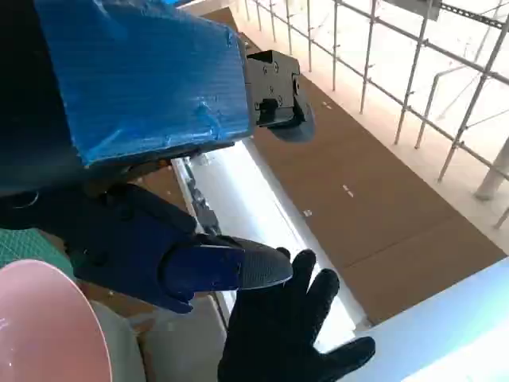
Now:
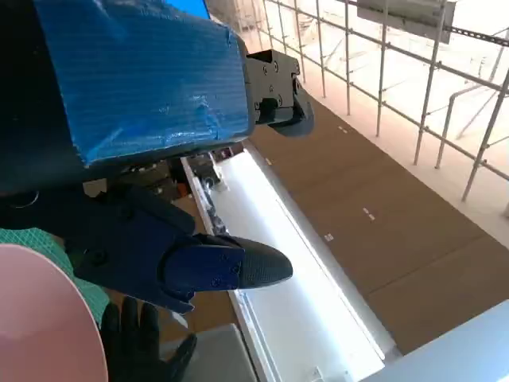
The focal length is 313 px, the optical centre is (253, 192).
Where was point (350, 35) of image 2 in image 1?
[339, 6]
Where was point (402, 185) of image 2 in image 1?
[382, 164]
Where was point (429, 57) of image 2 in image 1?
[417, 34]
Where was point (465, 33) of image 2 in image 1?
[454, 10]
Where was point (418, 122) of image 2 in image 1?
[402, 101]
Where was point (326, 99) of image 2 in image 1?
[312, 73]
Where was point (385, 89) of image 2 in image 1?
[371, 65]
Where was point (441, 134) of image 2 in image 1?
[422, 114]
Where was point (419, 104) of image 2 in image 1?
[403, 83]
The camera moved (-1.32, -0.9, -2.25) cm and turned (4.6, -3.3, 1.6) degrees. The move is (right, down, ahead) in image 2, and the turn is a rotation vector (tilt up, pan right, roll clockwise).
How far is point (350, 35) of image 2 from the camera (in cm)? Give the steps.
Match in image 1: (339, 6)
Lens distortion: small
With the camera's turn undone = (339, 6) rotated by (-4.6, 3.3, -1.6) degrees = (350, 33)
Shift in y = 33 - 35 = -2 px, too small to triangulate
Depth by eye ≈ 351.2 cm
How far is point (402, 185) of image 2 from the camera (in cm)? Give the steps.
Match in image 1: (382, 164)
Lens distortion: small
With the camera's turn undone = (382, 164) rotated by (-4.6, 3.3, -1.6) degrees = (402, 185)
Shift in x = 402 - 402 = 0 px, too small to triangulate
Depth by eye ≈ 246.2 cm
